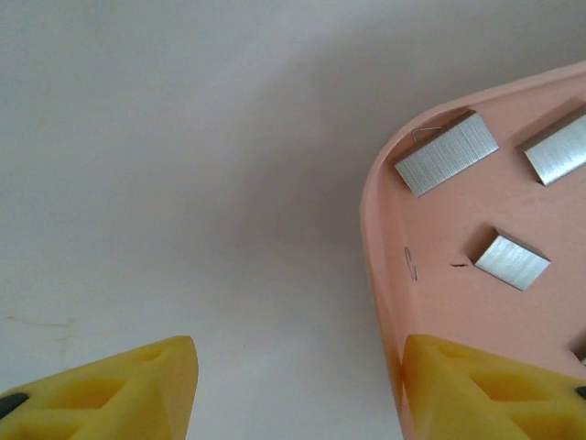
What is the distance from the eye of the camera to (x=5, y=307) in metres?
0.163

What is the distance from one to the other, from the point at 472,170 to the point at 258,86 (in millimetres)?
68

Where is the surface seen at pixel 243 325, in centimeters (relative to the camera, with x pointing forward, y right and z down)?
(14.2, -2.0, 4.2)

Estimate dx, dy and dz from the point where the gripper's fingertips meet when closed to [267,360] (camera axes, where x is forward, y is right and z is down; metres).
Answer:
(0.053, -0.012, 0.023)

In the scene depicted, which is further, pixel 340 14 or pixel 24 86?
pixel 24 86

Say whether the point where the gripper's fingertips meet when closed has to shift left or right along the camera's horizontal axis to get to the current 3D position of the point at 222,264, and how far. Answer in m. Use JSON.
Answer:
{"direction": "left", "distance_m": 0.028}

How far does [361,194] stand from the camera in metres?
0.115

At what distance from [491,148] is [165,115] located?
0.327 ft

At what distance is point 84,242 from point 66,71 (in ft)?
0.207

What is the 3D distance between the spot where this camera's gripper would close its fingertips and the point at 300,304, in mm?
41

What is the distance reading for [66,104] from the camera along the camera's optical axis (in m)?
0.122

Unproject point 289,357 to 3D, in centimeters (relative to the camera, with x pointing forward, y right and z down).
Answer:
(14.4, -0.1, 5.5)

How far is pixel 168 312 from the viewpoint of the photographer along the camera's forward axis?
0.147 m

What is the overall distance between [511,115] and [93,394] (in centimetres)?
12.2

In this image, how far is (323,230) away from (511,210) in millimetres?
57

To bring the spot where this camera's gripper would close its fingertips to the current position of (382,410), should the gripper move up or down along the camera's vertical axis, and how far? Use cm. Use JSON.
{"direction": "down", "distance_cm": 4.3}

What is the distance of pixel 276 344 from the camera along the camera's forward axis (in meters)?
0.143

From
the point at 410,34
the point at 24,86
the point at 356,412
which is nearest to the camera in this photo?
the point at 410,34

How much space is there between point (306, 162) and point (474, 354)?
7.0 cm

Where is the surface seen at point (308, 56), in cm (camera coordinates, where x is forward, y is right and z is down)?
(10.4, 0.4, -4.7)

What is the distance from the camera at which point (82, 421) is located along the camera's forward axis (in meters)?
0.058

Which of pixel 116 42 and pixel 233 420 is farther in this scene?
pixel 233 420

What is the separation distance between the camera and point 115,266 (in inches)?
5.66

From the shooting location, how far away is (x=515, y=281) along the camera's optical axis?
0.365 feet

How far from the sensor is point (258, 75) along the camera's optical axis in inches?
4.27

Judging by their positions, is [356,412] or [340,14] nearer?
[340,14]

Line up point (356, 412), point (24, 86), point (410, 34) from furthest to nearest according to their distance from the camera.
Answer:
1. point (356, 412)
2. point (24, 86)
3. point (410, 34)
